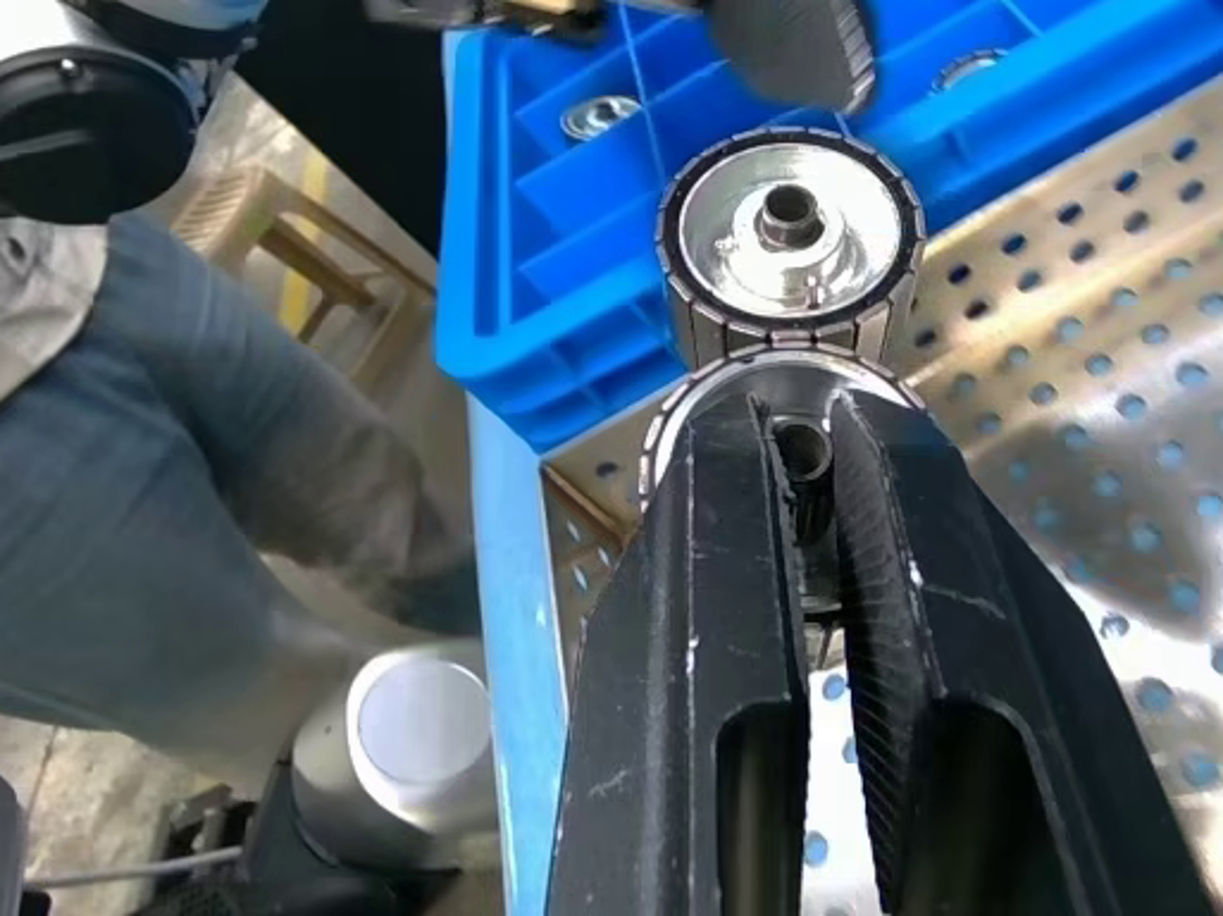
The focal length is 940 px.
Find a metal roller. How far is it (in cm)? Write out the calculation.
Pixel: (790, 234)
Edges: (659, 252), (923, 239)
Size in the image = sqrt((923 - 659)^2 + (252 - 239)^2) = 264 px
True size: about 3.3 cm
Distance = focal length * true size / size in the image = 940 * 3.3 / 264 = 11.8 cm
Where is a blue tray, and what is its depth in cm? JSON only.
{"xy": [551, 313], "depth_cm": 24.5}
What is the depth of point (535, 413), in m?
0.262
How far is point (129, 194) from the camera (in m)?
0.286
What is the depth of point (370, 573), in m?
0.928
